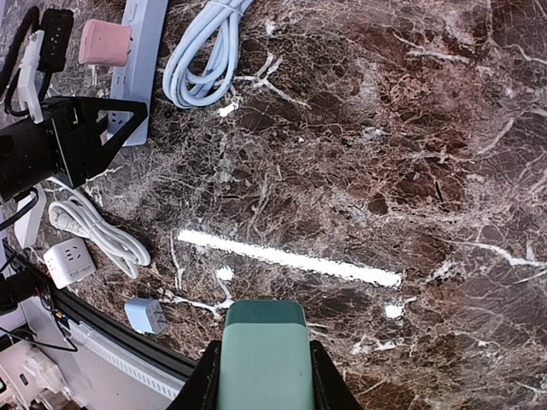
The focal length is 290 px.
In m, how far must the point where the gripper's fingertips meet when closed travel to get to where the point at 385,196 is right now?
0.16

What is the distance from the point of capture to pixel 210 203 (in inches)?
10.72

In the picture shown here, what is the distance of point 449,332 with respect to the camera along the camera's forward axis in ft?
0.69

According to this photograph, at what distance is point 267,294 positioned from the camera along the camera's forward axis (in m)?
0.27

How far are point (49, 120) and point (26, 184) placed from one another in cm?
5.5

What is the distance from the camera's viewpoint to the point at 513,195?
170mm

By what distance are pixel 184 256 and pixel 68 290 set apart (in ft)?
1.08

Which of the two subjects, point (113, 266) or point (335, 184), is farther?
point (113, 266)

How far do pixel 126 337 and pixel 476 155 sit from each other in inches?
19.52

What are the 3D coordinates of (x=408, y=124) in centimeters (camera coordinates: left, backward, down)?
(-10.5, -19.2, -6.0)

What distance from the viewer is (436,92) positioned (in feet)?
0.59

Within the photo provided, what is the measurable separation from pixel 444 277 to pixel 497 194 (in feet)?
0.26

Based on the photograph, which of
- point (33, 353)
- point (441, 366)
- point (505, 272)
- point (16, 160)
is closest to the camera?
point (16, 160)

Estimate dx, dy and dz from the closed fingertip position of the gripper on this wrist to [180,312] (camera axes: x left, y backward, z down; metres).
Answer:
(0.102, -0.232, 0.075)

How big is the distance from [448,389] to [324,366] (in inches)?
10.45

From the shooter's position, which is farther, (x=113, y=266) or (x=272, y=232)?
(x=113, y=266)

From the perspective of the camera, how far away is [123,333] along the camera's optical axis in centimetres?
39.3

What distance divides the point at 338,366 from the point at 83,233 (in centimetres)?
34.4

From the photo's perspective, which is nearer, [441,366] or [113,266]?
[441,366]

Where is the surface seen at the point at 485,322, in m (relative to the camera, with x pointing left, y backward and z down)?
(-0.195, -0.195, 0.104)

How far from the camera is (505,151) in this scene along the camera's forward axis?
0.545 ft

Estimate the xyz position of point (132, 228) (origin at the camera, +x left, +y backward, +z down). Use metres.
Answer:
(0.159, -0.325, 0.027)

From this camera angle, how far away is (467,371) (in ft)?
0.68

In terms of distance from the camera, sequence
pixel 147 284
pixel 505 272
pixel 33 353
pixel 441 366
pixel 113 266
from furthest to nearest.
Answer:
pixel 33 353 > pixel 113 266 > pixel 147 284 > pixel 441 366 > pixel 505 272

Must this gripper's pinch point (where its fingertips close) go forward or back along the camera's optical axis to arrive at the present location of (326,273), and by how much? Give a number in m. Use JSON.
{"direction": "forward", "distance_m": 0.150}

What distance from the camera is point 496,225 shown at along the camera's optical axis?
18.0 centimetres

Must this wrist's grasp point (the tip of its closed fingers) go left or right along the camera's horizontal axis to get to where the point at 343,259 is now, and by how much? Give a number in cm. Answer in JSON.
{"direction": "right", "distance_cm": 6.4}
